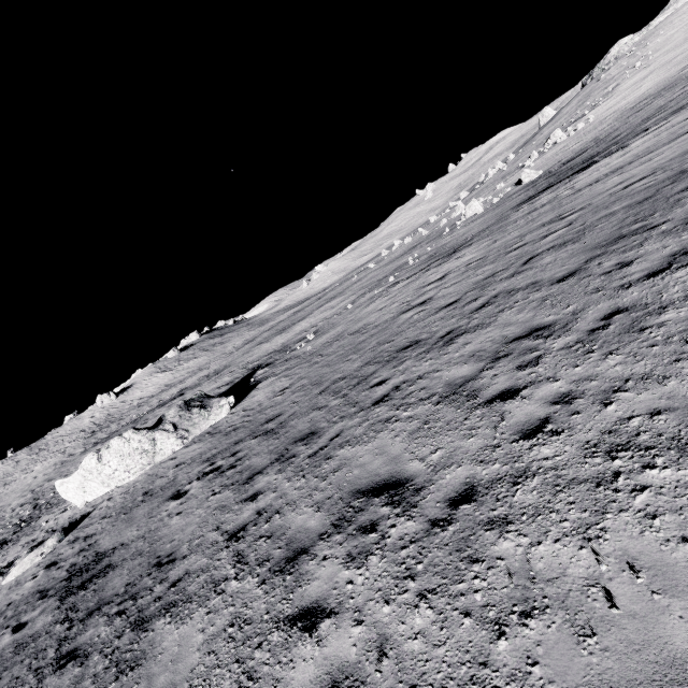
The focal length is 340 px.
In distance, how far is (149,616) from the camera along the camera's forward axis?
6.09 m

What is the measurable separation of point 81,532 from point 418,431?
1524cm

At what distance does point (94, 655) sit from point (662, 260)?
12.3 meters

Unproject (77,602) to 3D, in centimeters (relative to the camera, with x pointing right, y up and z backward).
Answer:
(-641, -623, -829)

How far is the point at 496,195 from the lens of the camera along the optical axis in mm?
39188

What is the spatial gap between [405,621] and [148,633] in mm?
4898

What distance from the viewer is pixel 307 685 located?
340cm

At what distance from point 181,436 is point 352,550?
16.0m

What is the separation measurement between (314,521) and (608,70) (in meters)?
81.2

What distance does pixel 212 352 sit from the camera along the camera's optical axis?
77312 mm

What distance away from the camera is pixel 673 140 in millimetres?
13836

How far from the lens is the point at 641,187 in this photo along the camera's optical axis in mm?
10758

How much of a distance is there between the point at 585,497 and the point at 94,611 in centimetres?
978

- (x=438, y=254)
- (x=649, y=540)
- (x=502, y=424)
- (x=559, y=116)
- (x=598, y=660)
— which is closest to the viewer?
(x=598, y=660)

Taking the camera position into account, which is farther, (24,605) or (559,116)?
(559,116)

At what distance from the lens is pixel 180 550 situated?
25.2 ft

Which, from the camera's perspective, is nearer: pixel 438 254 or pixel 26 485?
pixel 438 254

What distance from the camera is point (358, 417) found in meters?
8.19

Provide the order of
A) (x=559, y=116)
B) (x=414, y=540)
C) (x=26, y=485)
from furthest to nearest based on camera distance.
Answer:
1. (x=559, y=116)
2. (x=26, y=485)
3. (x=414, y=540)

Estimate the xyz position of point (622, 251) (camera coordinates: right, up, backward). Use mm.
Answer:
(6120, 2040, -7547)

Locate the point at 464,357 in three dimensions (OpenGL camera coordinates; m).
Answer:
(2.67, -0.30, -7.58)

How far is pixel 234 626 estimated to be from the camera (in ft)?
15.3

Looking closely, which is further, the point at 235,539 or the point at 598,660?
the point at 235,539
